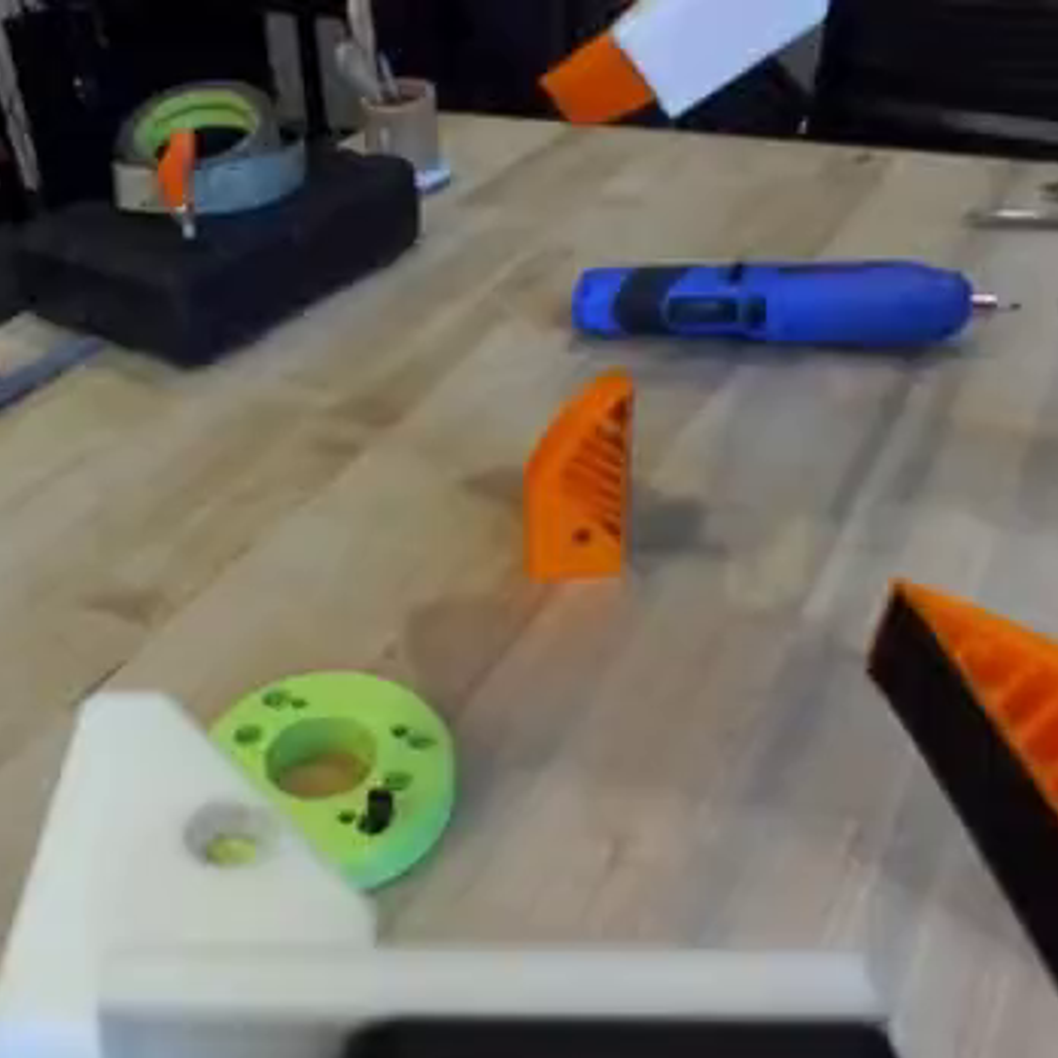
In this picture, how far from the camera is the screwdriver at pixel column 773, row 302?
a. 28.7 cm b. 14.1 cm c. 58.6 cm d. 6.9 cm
c

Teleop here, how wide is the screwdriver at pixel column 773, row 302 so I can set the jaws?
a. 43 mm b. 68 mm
a

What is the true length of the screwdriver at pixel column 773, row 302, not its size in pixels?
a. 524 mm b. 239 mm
b

